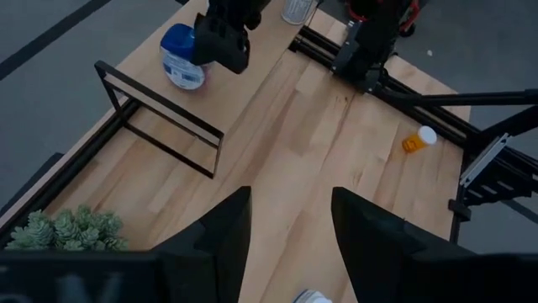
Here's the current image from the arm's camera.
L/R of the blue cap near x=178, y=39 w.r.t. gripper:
left
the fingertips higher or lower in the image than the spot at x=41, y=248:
higher
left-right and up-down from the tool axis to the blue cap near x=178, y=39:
0.129 metres to the left / 0.075 metres up
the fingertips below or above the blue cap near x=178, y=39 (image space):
below
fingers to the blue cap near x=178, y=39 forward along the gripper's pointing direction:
0.277 metres
